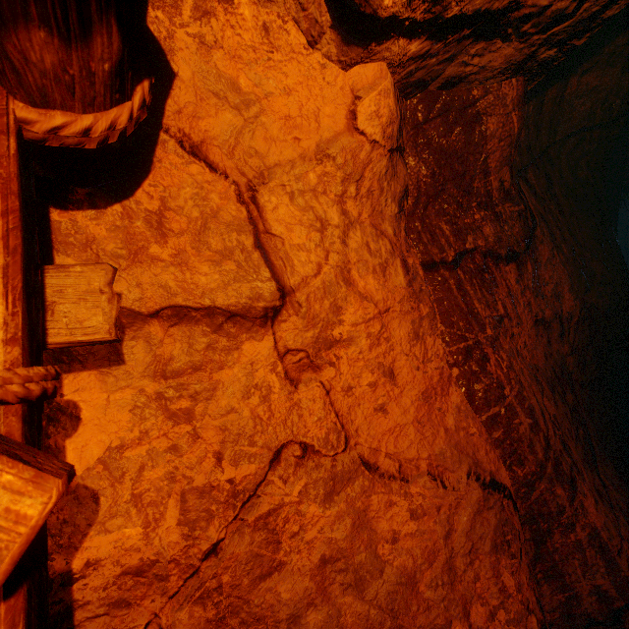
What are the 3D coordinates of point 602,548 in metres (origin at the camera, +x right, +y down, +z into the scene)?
(1.96, 1.59, 2.14)

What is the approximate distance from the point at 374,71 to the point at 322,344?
1.34 metres

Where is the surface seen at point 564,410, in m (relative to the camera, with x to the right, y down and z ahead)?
(2.04, 0.78, 2.56)

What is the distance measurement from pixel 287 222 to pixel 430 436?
4.93 feet

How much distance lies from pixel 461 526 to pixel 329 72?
2.51m

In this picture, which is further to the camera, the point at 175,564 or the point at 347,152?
the point at 347,152

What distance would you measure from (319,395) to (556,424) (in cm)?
196

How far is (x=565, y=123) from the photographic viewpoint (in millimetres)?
3123

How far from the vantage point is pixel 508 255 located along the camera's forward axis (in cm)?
242

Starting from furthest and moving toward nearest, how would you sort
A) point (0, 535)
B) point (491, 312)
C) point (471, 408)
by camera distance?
point (491, 312) → point (471, 408) → point (0, 535)

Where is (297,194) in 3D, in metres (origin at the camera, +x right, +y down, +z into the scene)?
(-0.09, -0.62, 1.62)

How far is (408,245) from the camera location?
2117mm

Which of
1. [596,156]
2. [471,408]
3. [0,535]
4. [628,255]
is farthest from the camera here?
[628,255]

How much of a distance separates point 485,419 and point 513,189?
5.92 ft

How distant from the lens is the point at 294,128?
1.57 metres

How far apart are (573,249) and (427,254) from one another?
2.09 meters

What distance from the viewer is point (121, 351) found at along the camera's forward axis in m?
1.31

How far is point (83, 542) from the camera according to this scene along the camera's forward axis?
3.96ft

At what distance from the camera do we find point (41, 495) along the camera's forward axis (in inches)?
20.3

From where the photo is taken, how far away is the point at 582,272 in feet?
10.4

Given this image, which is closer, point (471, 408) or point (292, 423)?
point (292, 423)

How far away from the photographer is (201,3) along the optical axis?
129 centimetres

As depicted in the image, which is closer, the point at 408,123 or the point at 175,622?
the point at 175,622
